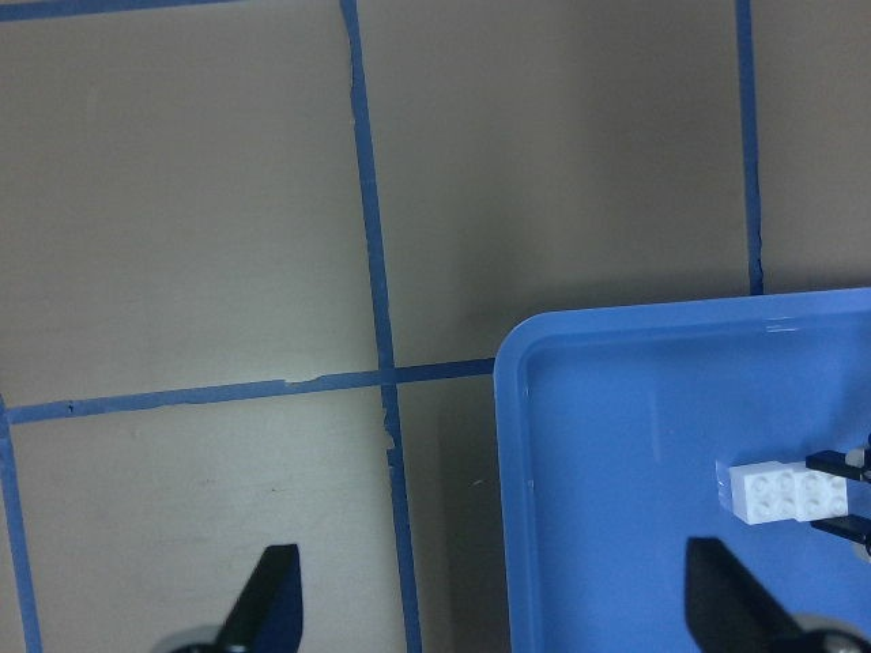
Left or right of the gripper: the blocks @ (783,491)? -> right
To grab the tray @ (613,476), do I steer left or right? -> right
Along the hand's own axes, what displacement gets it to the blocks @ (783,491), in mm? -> right by 199 mm, down by 69 mm and forward by 225 mm
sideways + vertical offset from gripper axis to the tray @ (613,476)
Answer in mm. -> right by 97 mm and down by 65 mm
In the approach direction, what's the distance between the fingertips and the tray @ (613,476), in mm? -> about 240 mm
